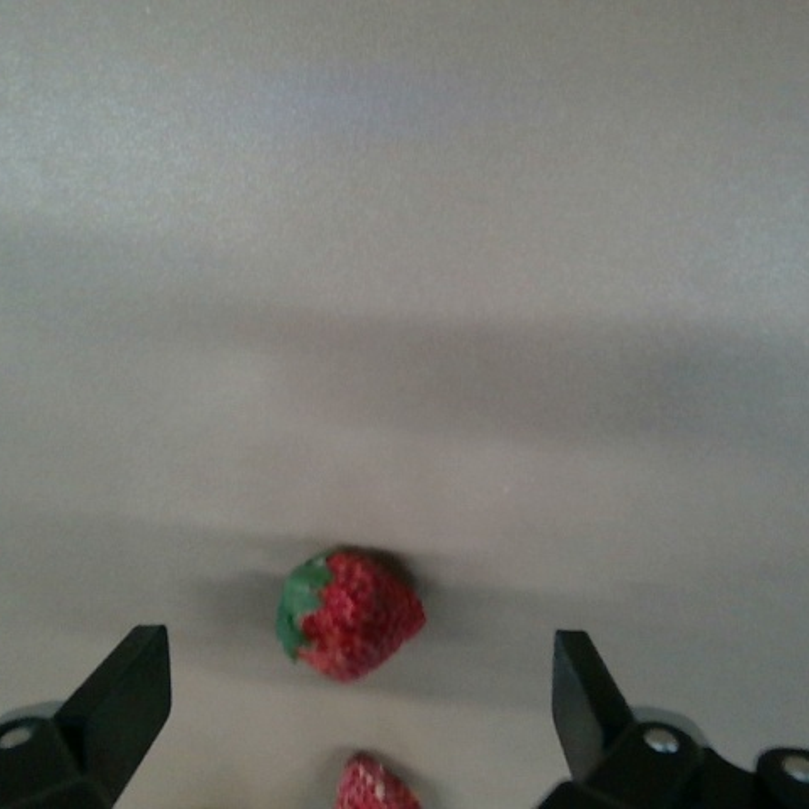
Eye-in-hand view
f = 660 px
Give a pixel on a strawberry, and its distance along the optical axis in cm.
(348,612), 16.2 cm

